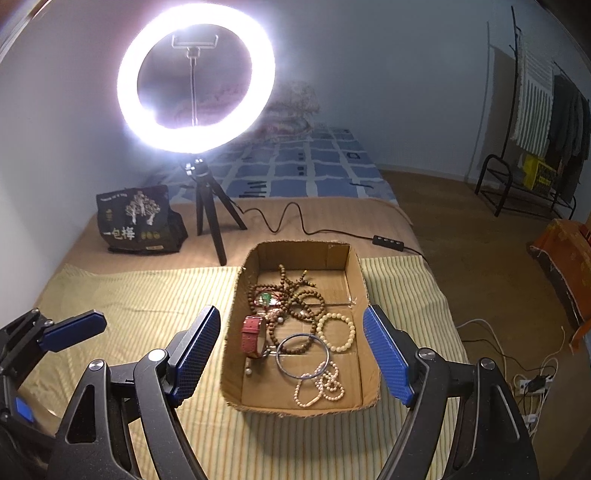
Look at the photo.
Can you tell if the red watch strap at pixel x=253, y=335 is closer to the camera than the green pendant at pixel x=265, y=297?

Yes.

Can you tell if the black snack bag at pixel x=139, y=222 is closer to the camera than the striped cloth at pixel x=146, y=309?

No.

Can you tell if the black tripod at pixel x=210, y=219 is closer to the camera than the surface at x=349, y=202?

Yes.

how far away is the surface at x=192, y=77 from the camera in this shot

Its depth is about 10.3 inches.

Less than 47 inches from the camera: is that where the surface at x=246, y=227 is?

Yes.

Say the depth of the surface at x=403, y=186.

Somewhere near 56.5 inches.

